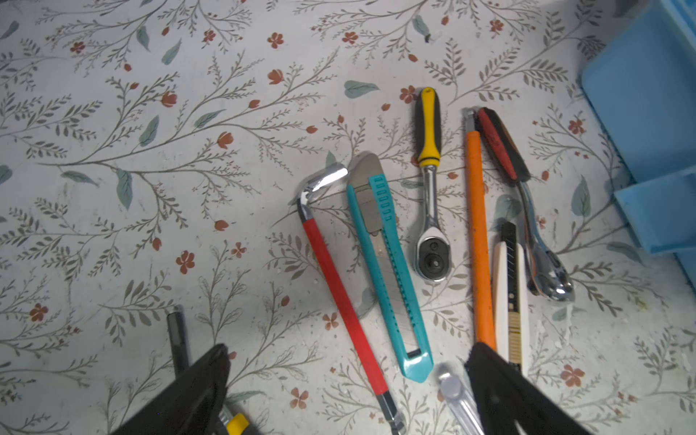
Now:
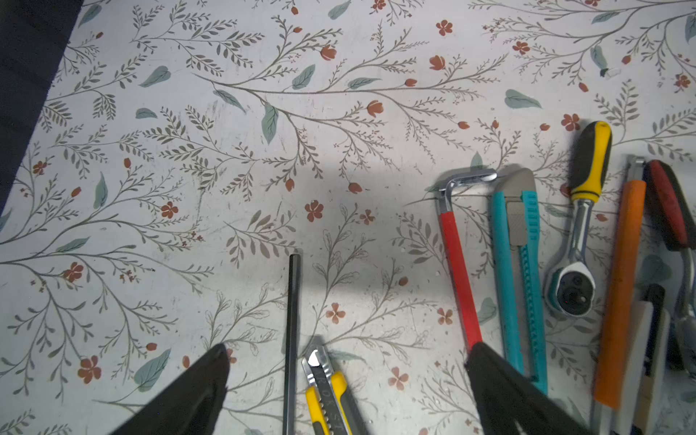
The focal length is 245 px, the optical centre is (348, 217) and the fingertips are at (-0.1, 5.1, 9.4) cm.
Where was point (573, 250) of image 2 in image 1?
[428, 217]
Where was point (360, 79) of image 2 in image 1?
[205, 116]
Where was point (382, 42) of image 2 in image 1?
[219, 72]
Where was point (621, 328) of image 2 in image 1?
[484, 275]
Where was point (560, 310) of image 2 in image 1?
[426, 278]
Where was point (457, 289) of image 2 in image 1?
[333, 292]
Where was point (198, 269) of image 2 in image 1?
[81, 363]
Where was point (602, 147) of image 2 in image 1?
[430, 113]
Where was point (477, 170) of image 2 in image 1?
[328, 170]
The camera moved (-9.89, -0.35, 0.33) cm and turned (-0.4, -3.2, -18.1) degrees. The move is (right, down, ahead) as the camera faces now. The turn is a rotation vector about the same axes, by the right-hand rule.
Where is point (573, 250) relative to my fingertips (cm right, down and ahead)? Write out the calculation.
In image 1: (428, 217)
Lens distortion: small
Without the rotation = (428, 217) rotated by (0.4, 3.2, 18.1) degrees = (439, 243)
Disparity in x = 439 - 573 = -134 px
Pixels from centre = 439 - 348 = 91 px
Depth = (focal length × move right - pixels from centre × move ahead) / disparity = (245 × (-9.89) - 91 × 0.33) / (-134) = (-2423.05 - 30.03) / (-134) = -2453.08 / (-134) = 18.3 cm
Right of the camera ≈ 16.9 cm
Down from the camera ≈ 2.3 cm
Offset = (right, down, depth) - fingertips = (16.9, 2.3, 18.3) - (-0.1, 5.1, 9.4) = (17.0, -2.8, 8.9) cm
Between the fingers? no
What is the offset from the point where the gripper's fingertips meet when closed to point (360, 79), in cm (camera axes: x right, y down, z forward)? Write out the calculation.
In image 1: (205, 116)
Lens distortion: small
Without the rotation = (205, 116) rotated by (0.4, 3.2, 18.1) degrees = (259, 80)
Disparity in x = 259 - 360 = -101 px
Pixels from centre = 259 - 348 = -89 px
Depth = (focal length × move right - pixels from centre × move ahead) / disparity = (245 × (-9.89) - (-89) × 0.33) / (-101) = (-2423.05 - (-29.37)) / (-101) = -2393.68 / (-101) = 23.7 cm
Right of the camera ≈ 1.2 cm
Down from the camera ≈ -12.5 cm
Offset = (right, down, depth) - fingertips = (1.2, -12.5, 23.7) - (-0.1, 5.1, 9.4) = (1.3, -17.6, 14.3) cm
Between the fingers? no
